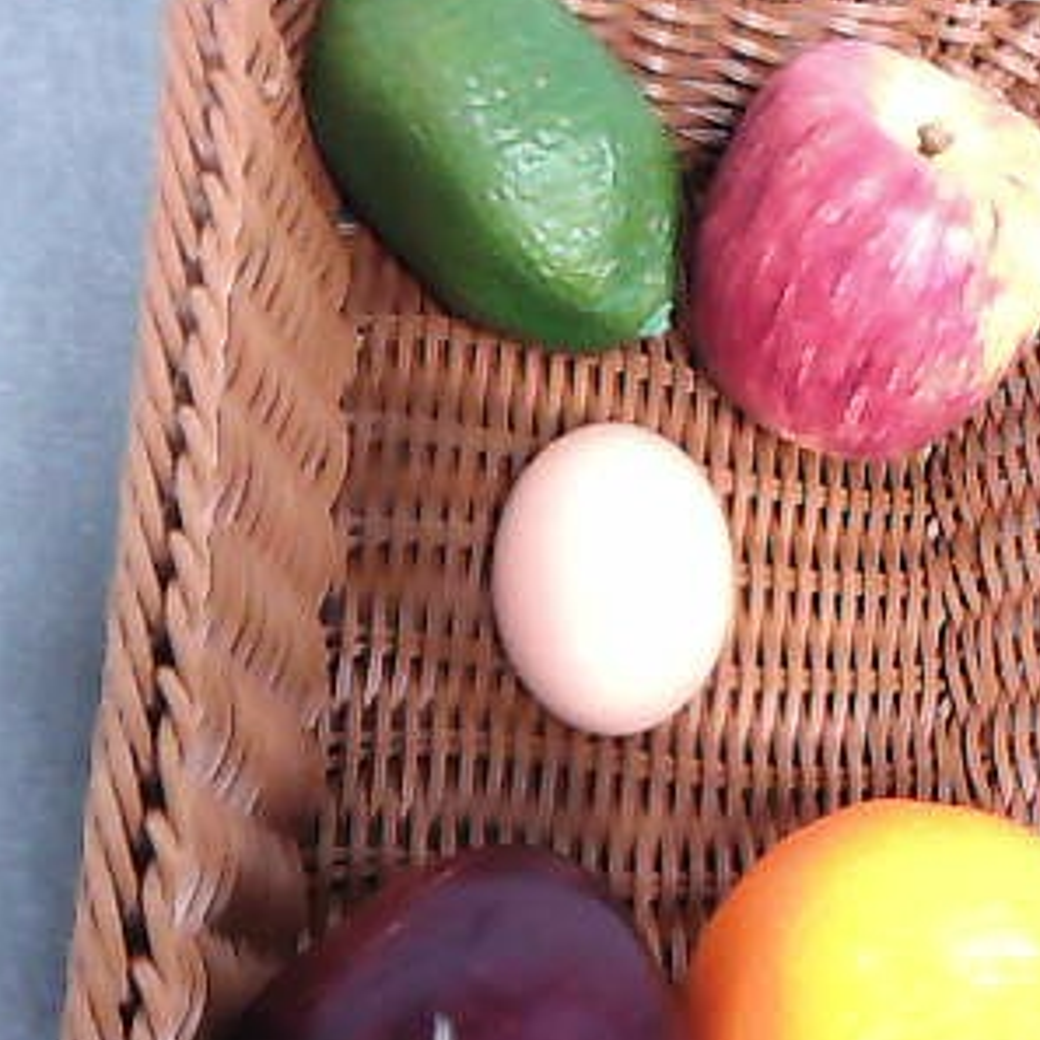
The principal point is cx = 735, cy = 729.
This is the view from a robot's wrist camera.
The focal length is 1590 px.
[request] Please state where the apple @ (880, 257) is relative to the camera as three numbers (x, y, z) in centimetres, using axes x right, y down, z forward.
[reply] (2.6, -8.5, 28.5)
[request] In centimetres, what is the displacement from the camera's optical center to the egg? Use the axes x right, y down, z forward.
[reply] (-2.1, -3.0, 27.6)
